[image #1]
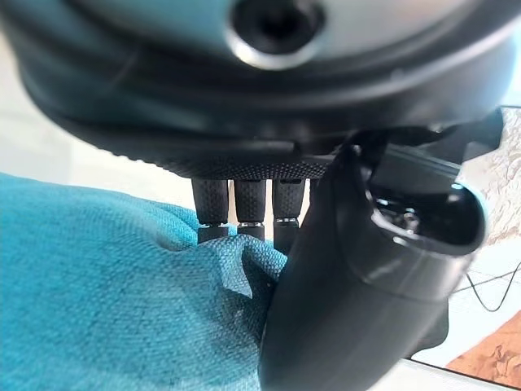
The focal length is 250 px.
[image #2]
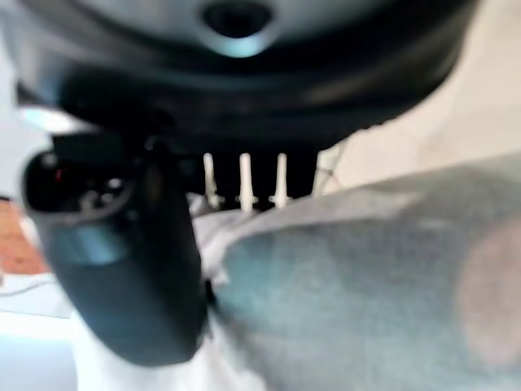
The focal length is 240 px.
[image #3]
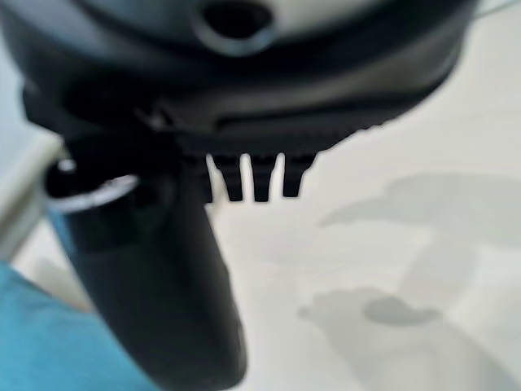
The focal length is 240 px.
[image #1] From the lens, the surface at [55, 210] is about 0.10 m away.
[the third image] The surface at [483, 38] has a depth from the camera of 0.31 m.
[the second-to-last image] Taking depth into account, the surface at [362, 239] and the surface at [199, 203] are 0.09 m apart.
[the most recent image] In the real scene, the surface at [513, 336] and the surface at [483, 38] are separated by 0.36 m, point to point.
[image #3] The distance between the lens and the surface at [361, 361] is 0.24 m.
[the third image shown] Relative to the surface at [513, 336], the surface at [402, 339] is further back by 0.05 m.
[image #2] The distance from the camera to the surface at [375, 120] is 0.07 m.
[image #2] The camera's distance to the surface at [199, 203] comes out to 0.14 m.
